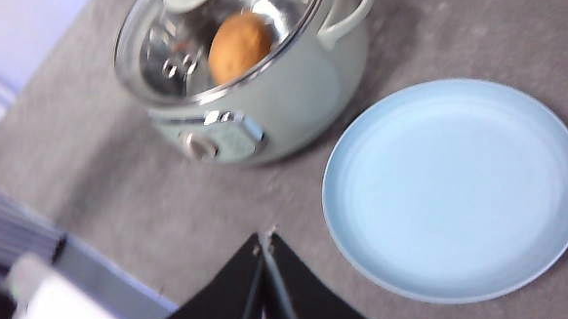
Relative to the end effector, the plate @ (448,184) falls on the right.
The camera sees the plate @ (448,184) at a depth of 37.8 centimeters.
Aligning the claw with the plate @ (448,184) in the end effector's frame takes 15.8 centimeters right and 8.4 centimeters down.
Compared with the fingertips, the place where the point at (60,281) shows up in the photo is lower.
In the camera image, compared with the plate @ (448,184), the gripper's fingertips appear lower.
